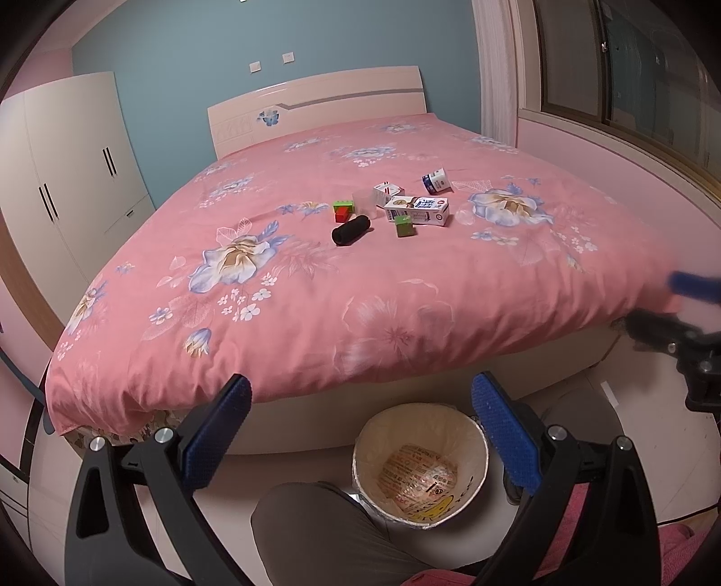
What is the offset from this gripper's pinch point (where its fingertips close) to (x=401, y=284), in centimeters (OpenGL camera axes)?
(4.8, 5.3, -21.4)

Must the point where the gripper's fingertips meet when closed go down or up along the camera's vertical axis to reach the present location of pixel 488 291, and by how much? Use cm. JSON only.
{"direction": "up", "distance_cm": 4.5}

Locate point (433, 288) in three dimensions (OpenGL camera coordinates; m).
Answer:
(0.086, 0.014, -0.336)

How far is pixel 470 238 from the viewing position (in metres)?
0.416

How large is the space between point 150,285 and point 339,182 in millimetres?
589

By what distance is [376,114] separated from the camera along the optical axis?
1.855 m

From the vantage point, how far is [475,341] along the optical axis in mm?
334

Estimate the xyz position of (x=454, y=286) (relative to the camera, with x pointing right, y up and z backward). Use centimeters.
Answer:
(11.5, 1.7, -33.7)

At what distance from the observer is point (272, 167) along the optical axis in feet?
3.633

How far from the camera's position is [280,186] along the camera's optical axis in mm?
830

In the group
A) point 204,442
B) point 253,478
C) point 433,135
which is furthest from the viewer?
point 433,135

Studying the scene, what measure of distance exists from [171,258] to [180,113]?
2.076m

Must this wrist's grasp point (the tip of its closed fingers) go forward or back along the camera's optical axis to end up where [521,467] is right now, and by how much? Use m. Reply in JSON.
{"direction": "back", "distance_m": 0.068}

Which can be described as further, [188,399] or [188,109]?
[188,109]

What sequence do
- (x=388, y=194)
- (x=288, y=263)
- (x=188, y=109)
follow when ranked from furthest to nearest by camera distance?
(x=188, y=109), (x=388, y=194), (x=288, y=263)

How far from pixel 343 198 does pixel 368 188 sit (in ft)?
0.268

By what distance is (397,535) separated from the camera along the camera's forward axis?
502mm

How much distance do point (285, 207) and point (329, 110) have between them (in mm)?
1714

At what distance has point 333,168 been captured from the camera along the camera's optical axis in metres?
0.897

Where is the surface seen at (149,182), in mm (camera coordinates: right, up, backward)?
(-2061, 1124, -1872)

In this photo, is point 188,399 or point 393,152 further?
point 393,152

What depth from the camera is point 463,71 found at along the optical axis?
1.624m

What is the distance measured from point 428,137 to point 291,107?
4.131 ft

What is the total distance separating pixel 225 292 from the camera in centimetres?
42.2

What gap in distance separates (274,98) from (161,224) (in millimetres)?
1523

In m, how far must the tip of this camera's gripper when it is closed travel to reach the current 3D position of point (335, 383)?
0.204
